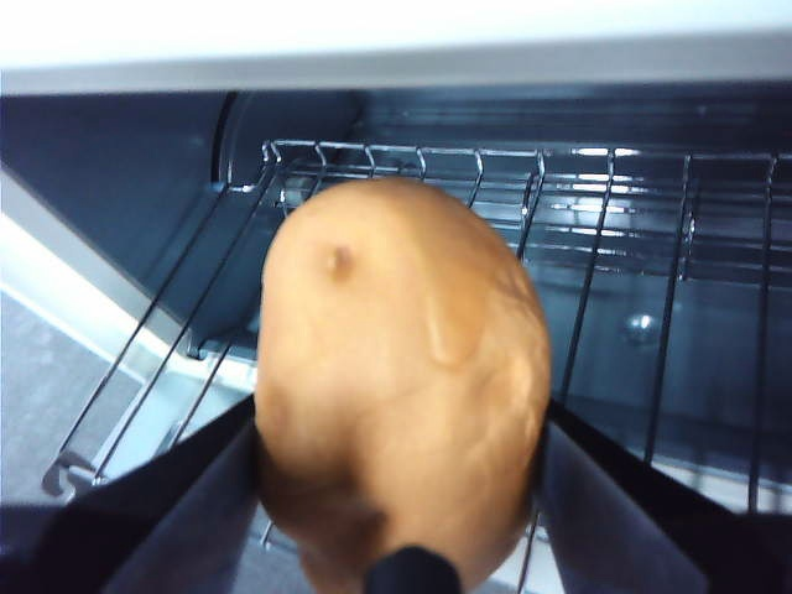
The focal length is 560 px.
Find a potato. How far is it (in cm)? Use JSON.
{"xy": [402, 385], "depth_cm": 8.8}
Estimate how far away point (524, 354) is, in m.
0.097
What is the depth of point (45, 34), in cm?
8.3
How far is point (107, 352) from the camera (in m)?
0.228
